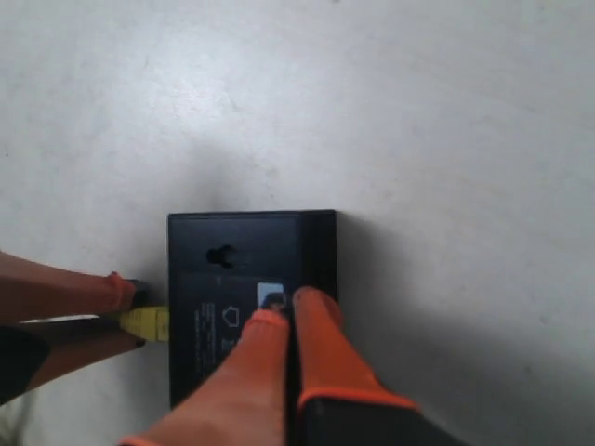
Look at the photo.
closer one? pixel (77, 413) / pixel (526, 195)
Pixel (526, 195).

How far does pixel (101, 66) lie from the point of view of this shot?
20.1 cm.

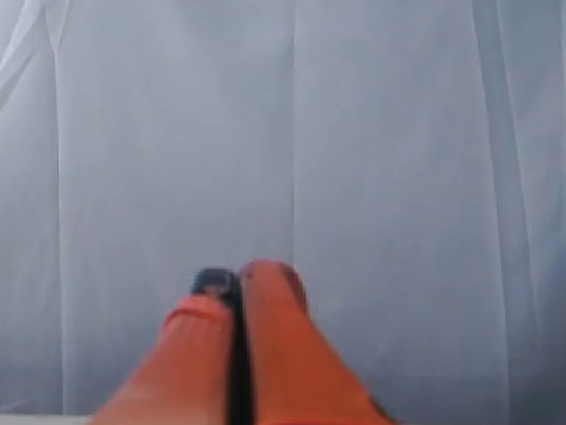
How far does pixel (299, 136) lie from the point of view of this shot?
72.5 cm.

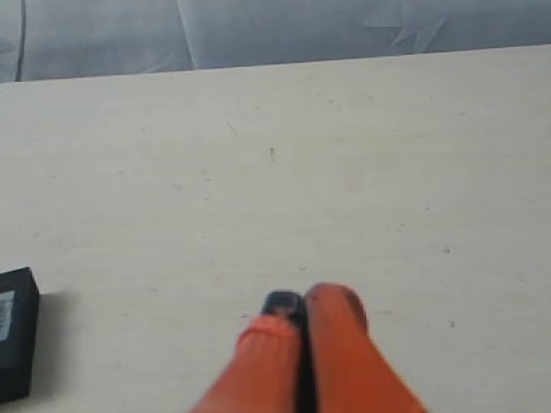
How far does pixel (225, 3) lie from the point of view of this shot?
72.6 cm.

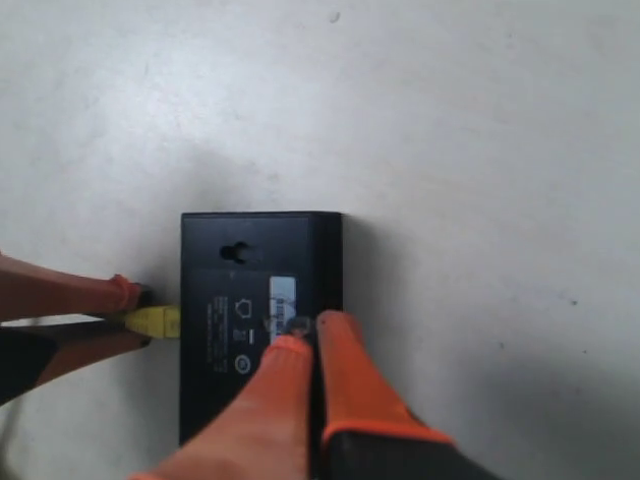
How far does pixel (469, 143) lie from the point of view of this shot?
15.5 cm.

